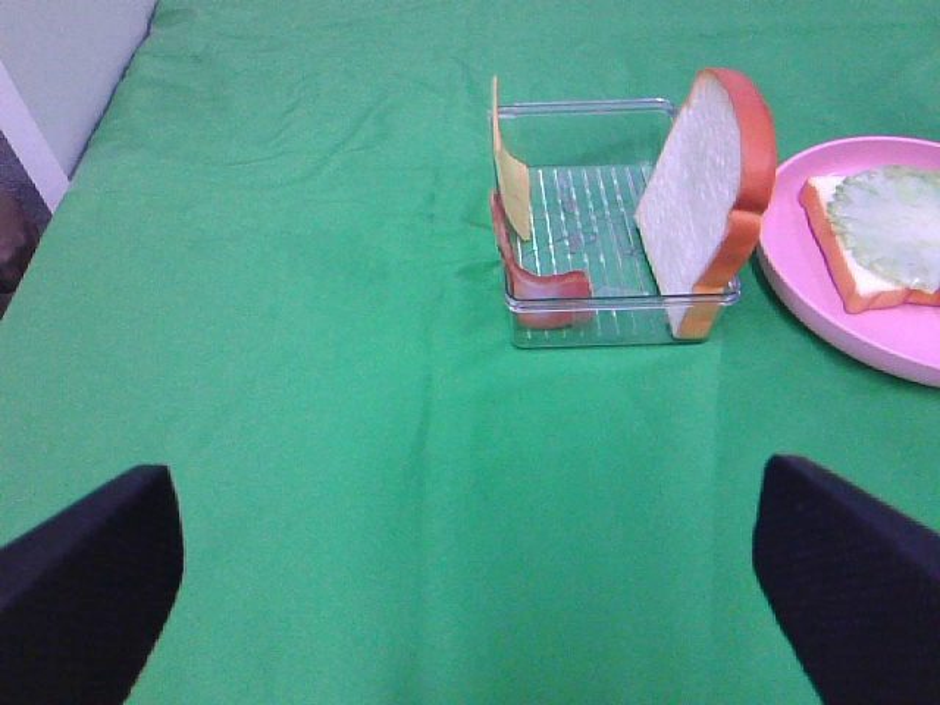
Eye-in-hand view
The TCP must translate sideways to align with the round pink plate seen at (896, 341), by 10.3 inches to the right.
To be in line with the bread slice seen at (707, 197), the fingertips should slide 5.4 inches to the right.
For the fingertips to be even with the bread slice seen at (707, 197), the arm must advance 11.6 inches.
